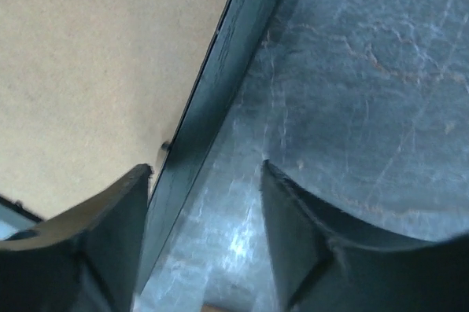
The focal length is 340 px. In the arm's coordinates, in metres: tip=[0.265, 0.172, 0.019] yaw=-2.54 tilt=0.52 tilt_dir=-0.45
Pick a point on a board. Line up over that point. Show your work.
Board: pixel (34, 60)
Where the gripper would land: (213, 156)
Offset right in the picture ≈ -0.079 m
Offset up in the picture ≈ 0.044 m
Picture right, in the arm's axes = (cos(yaw), sin(yaw)) = (cos(-2.54), sin(-2.54)) = (-0.824, -0.566)
Picture up, in the arm's axes = (-sin(yaw), cos(yaw)) = (0.566, -0.824)
Move = offset right × picture right + offset up × picture up = -0.079 × (-0.824, -0.566) + 0.044 × (0.566, -0.824) = (0.090, 0.008) m
Goal = tip + move = (0.265, 0.172) + (0.090, 0.008) = (0.355, 0.180) m
Distance to move = √(0.090² + 0.008²) = 0.090 m
Lined up to begin with (within 0.02 m)? 0.090 ≥ 0.02, so no
